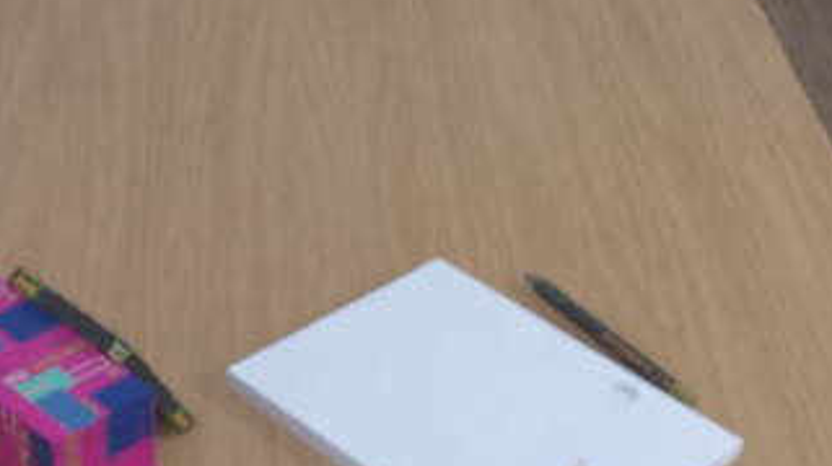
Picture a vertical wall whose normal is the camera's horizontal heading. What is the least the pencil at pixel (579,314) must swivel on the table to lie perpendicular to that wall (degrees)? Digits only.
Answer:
39
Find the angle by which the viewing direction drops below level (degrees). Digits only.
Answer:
33
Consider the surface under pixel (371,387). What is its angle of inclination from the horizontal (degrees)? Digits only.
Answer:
0
